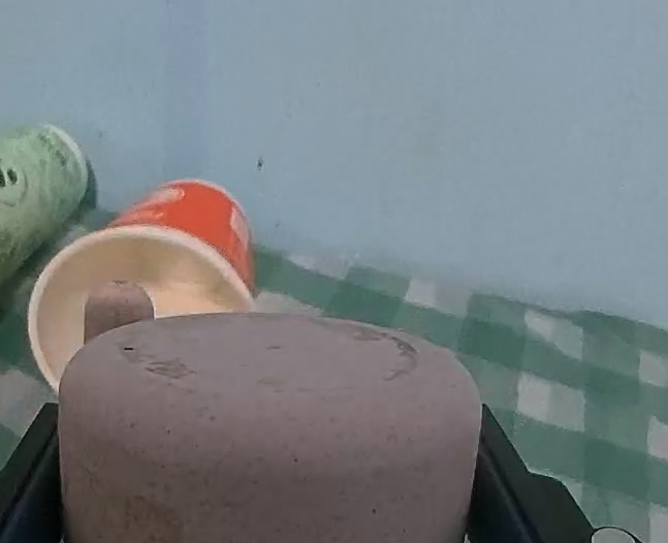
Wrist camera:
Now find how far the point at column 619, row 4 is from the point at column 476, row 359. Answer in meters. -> 0.187 metres
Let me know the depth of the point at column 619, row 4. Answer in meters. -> 0.266 metres
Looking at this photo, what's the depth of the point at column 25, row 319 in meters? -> 0.282 metres
